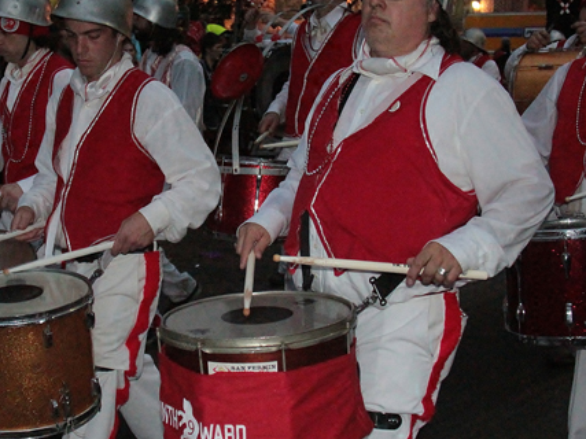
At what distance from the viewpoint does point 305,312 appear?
312cm

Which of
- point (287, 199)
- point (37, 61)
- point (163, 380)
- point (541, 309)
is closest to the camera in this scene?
point (163, 380)

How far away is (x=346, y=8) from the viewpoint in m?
7.22

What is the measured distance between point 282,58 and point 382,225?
334 inches

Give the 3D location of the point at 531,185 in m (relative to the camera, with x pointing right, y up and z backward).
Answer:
(0.73, 0.10, -3.23)

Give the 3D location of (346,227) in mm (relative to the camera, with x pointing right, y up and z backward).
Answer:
(169, -24, -3278)

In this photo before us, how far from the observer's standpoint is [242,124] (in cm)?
1146

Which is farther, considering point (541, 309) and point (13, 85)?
point (13, 85)

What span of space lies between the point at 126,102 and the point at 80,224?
21.1 inches

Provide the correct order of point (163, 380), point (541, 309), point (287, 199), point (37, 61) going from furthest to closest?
point (37, 61) > point (541, 309) > point (287, 199) > point (163, 380)

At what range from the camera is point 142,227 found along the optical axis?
3799 millimetres

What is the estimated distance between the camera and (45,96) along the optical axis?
5488 millimetres

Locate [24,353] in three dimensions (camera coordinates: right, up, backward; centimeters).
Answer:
(-93, -47, -346)

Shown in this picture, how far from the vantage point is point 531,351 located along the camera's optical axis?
7285 millimetres

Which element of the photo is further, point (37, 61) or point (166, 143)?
point (37, 61)

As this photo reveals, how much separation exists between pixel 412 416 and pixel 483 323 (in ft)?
15.8

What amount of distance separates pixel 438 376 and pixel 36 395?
4.55 ft

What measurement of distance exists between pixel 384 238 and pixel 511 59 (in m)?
8.41

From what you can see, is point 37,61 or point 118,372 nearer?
point 118,372

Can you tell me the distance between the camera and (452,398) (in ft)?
20.5

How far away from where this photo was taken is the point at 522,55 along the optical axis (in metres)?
10.9

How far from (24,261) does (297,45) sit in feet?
10.7

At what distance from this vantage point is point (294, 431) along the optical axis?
279 cm
